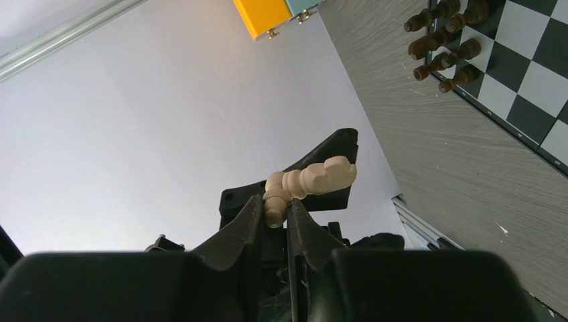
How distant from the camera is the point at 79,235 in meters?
0.746

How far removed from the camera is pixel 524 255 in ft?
1.131

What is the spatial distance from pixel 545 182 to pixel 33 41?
2.985 feet

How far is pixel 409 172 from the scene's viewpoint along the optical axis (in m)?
0.569

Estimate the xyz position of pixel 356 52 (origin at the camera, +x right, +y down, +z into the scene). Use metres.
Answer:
(0.138, -0.203, 0.524)

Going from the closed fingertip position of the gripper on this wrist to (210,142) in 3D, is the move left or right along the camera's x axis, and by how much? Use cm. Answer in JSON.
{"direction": "left", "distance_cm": 17.0}

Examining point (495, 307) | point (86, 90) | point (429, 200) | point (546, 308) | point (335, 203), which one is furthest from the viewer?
point (86, 90)

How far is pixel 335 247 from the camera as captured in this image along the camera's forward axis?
0.079 metres

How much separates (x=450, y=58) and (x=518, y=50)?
0.146ft

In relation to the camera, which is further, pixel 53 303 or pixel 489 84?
pixel 489 84

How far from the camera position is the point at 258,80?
69.3 cm

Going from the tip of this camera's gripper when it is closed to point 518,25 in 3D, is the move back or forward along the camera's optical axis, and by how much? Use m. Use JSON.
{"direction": "forward", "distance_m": 0.045}

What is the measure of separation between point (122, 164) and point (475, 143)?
0.729 metres

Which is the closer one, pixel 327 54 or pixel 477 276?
pixel 477 276

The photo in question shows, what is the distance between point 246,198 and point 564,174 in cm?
24.4

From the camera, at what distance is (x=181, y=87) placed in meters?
0.687

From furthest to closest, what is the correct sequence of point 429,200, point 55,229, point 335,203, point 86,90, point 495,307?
1. point 55,229
2. point 86,90
3. point 429,200
4. point 335,203
5. point 495,307

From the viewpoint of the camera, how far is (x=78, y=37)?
644 mm

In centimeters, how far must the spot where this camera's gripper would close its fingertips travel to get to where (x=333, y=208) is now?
9.3

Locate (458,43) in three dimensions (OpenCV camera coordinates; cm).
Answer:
(15.7, -10.7, 25.3)

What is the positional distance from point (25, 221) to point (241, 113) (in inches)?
24.23

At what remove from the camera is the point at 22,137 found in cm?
68.8

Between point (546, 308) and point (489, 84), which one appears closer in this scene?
point (489, 84)

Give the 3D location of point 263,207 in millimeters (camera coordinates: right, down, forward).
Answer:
(-8, 20, 135)

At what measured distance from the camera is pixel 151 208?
745mm

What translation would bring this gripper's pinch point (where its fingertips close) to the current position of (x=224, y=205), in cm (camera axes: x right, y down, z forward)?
(-4.1, 1.4, 7.8)

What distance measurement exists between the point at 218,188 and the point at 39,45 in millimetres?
506
